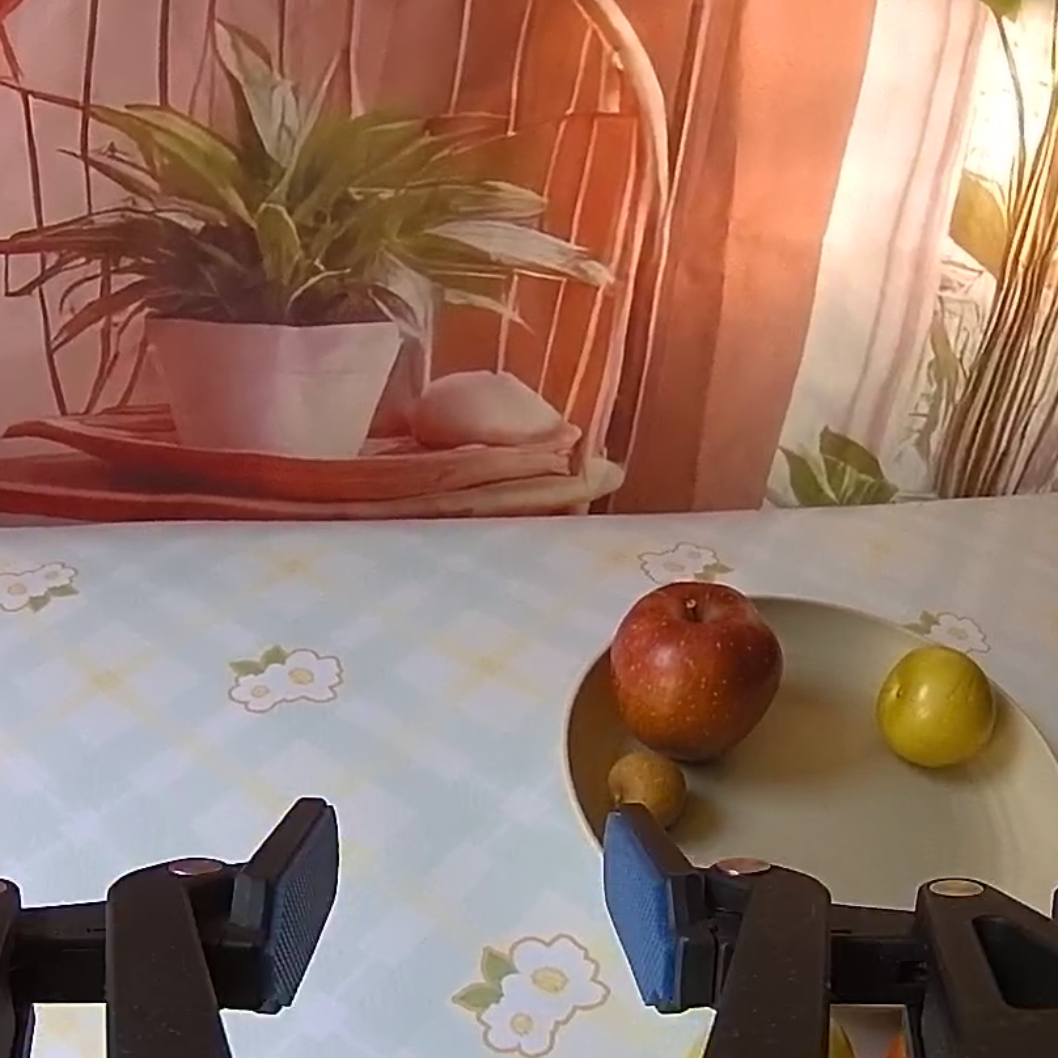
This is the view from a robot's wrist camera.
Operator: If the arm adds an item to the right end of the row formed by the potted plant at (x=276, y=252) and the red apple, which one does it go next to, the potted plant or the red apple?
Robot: the red apple
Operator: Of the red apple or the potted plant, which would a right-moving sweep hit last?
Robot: the red apple
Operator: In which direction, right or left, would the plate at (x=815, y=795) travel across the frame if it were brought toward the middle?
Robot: left
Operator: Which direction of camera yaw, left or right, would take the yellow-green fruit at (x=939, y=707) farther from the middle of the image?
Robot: left
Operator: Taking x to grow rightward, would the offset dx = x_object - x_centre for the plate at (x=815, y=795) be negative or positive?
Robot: positive
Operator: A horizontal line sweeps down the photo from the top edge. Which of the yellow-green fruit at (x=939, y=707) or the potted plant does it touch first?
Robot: the potted plant
